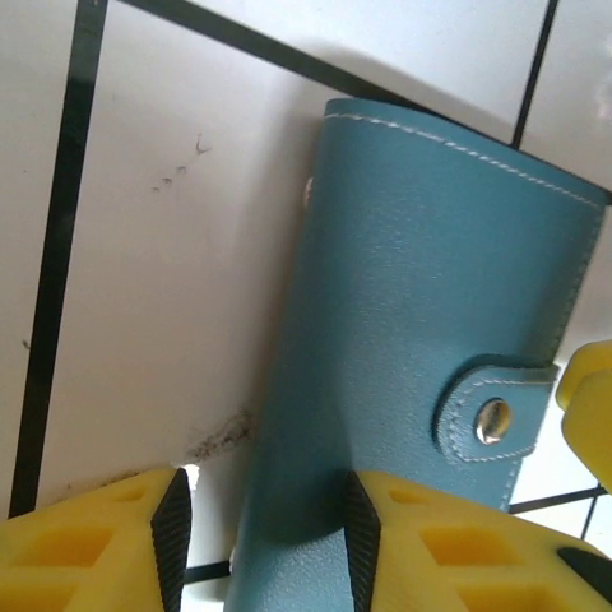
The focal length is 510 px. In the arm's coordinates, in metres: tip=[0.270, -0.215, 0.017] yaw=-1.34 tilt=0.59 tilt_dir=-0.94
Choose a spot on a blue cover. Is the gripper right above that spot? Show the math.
Blue cover: at (448, 245)
Going straight down, the gripper lands at: (267, 492)
Offset right in the picture: about 0.029 m
Offset up in the picture: about 0.046 m
Picture right, in the arm's axes = (cos(yaw), sin(yaw)) = (cos(-1.34), sin(-1.34)) = (0.229, -0.973)
Picture up, in the arm's axes = (-sin(yaw), cos(yaw)) = (0.973, 0.229)
Move = offset right * picture right + offset up * picture up = 0.029 * (0.229, -0.973) + 0.046 * (0.973, 0.229) = (0.051, -0.018) m
Target = tip + move = (0.270, -0.215) + (0.051, -0.018) = (0.321, -0.233) m
Length of the move = sqrt(0.051^2 + (-0.018)^2) = 0.054 m
Lined up (within 0.02 m)? 0.054 >= 0.02, so no
